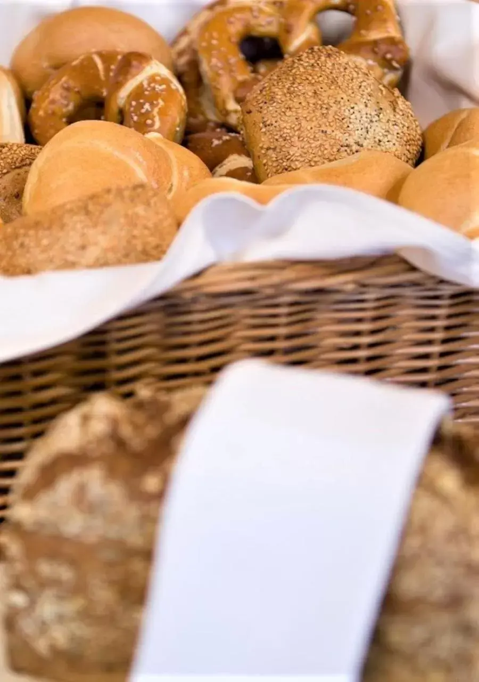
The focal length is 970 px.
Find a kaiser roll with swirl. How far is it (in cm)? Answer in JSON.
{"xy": [105, 164], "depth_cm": 47.1}
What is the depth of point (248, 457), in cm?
33.3
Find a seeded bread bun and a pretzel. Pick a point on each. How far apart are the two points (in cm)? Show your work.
Seeded bread bun: pixel (325, 114), depth ≈ 55.0 cm
Pretzel: pixel (112, 95), depth ≈ 60.4 cm
Gap in the image plane ≈ 13.1 cm
Depth gap = 60.4 - 55.0 = 5.4 cm
Total distance = √(gap in the image plane² + depth gap²) = √(13.1² + 5.4²) = 14.2 cm
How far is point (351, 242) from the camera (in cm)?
39.6
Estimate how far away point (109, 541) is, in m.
0.344
